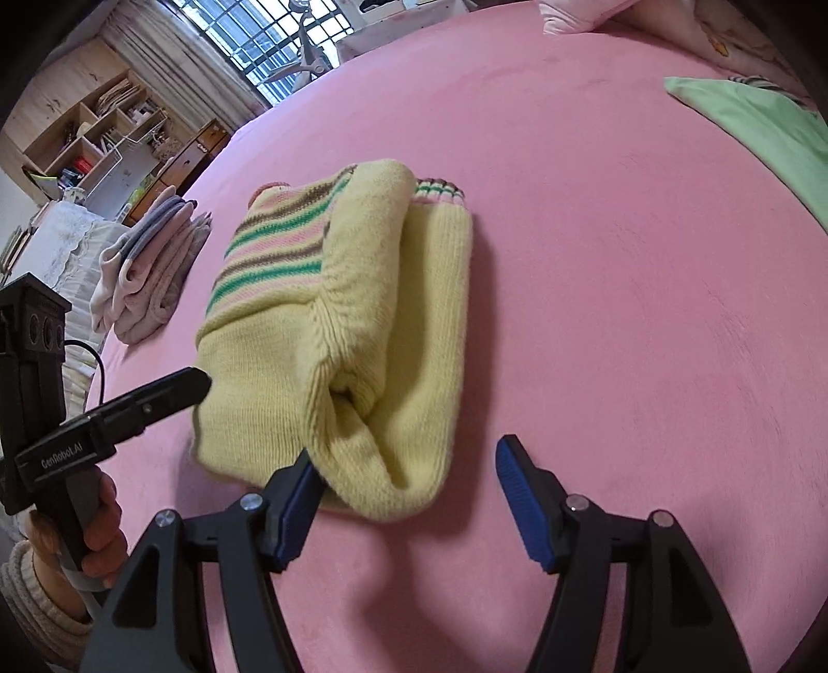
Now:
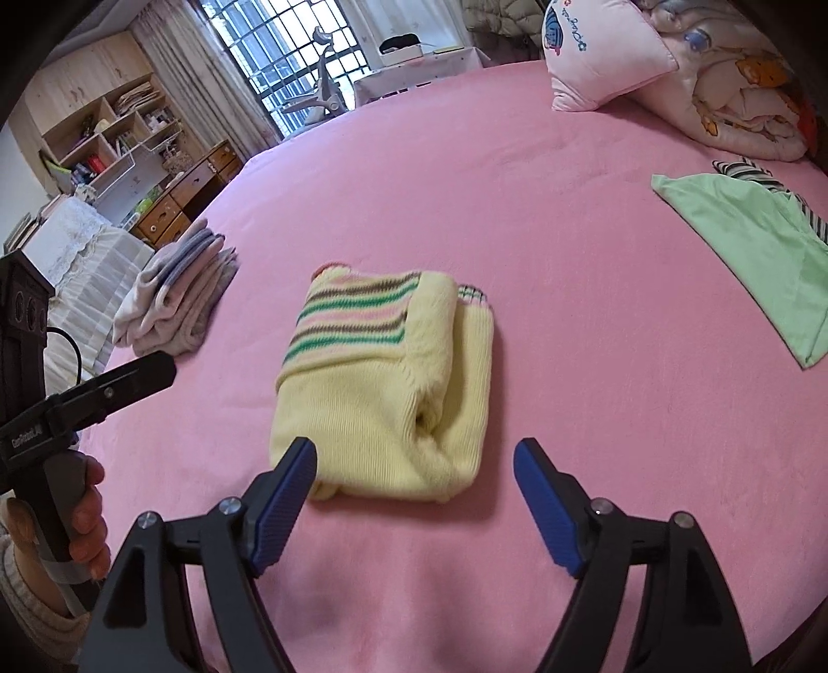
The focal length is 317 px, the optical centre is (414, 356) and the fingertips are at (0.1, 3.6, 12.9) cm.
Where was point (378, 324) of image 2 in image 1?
[300, 248]
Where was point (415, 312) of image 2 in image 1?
[339, 220]
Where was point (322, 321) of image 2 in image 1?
[240, 257]
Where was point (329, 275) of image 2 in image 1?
[260, 199]
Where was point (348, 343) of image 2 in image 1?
[262, 280]
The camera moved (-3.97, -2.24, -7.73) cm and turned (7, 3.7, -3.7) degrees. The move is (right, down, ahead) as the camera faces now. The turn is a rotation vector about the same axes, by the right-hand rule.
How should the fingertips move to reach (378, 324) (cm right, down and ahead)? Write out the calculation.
Match in image 1: (300, 248)
Lens distortion: small
Corrected for the turn = (300, 248) rotated by (-7, -3.7, 3.7) degrees = (287, 280)
Parallax in x = 287 - 378 = -91 px
Pixels from centre = 287 - 414 = -127 px
Depth = (focal length × move right - pixels from centre × move ahead) / parallax = (317 × (-3.97) - (-127) × (-7.73)) / (-91) = (-1258.49 - 981.71) / (-91) = -2240.2 / (-91) = 24.6 cm
Right of the camera = (x - centre x) × depth / focal length = (378 - 414) × 24.6 / 317 = -2.8 cm
Down from the camera = (y - centre y) × depth / focal length = (324 - 356) × 24.6 / 317 = -2.5 cm
From the fingertips = (right, down, depth) - fingertips = (-2.8, -2.5, 24.6) - (0.1, 3.6, 12.9) = (-2.9, -6.1, 11.7) cm
Between the fingers? no
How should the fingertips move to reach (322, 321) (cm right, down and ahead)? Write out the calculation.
Match in image 1: (240, 257)
Lens distortion: too large to triangulate
Estimated depth ≈ 25.9 cm
Right of the camera ≈ -7.9 cm
Down from the camera ≈ -2.9 cm
From the fingertips = (right, down, depth) - fingertips = (-7.9, -2.9, 25.9) - (0.1, 3.6, 12.9) = (-8.0, -6.5, 13.0) cm
Between the fingers? no
